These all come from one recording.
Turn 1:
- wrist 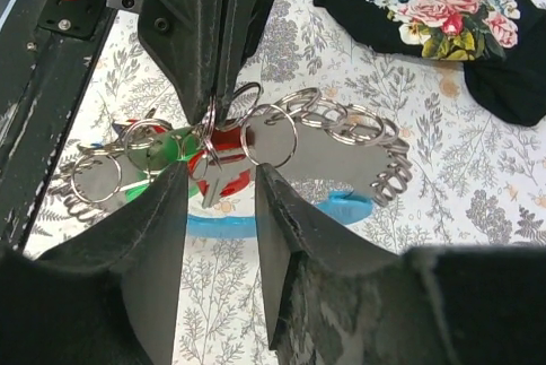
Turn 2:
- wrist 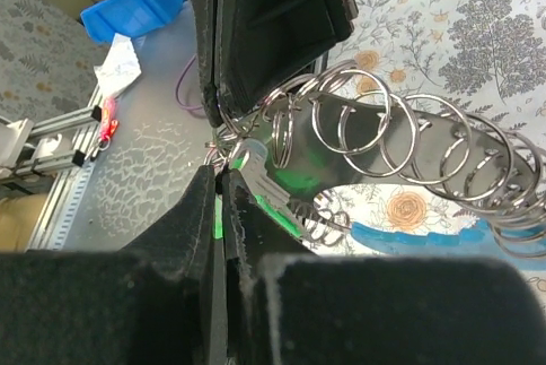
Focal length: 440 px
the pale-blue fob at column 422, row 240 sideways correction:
right: 0.190 m
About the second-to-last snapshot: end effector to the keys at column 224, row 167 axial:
0.011 m
